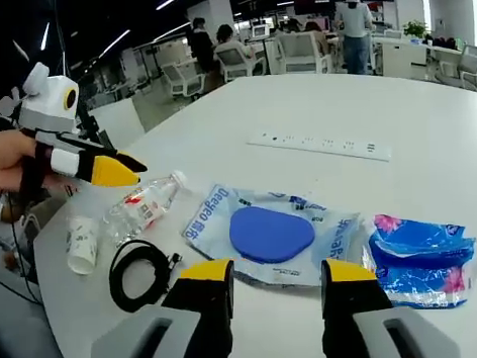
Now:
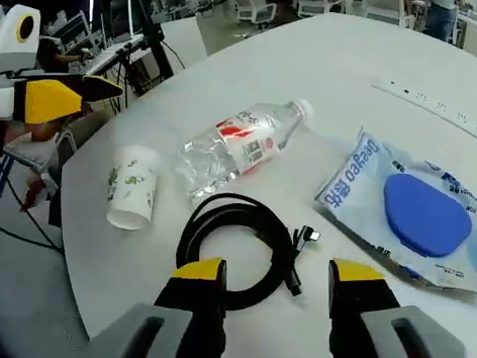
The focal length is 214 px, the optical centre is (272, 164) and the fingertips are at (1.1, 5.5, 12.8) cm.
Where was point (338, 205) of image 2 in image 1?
[195, 237]
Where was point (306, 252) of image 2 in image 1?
[178, 270]
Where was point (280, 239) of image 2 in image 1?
[161, 264]
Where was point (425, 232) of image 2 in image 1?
[264, 246]
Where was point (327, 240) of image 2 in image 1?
[192, 260]
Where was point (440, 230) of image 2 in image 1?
[279, 242]
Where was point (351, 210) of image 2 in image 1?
[204, 240]
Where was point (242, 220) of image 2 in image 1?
[142, 256]
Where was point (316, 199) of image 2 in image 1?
[182, 235]
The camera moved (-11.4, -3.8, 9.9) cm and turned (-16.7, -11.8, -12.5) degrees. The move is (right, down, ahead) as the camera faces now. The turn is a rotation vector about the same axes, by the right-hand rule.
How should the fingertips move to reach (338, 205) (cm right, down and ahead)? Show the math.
In image 1: (195, 237)
Lens distortion: too large to triangulate
Estimated depth ~ 18.6 cm
Right of the camera ~ 5.9 cm
Down from the camera ~ 3.8 cm
Offset = (right, down, depth) - fingertips = (5.9, 3.8, 18.6) - (1.1, 5.5, 12.8) = (4.8, -1.7, 5.8) cm
Between the fingers? no
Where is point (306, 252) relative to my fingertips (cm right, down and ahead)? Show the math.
In image 1: (178, 270)
Lens distortion: too large to triangulate
Estimated depth ~ 17.4 cm
Right of the camera ~ 2.9 cm
Down from the camera ~ 7.7 cm
Offset = (right, down, depth) - fingertips = (2.9, 7.7, 17.4) - (1.1, 5.5, 12.8) = (1.8, 2.2, 4.6) cm
Between the fingers? no
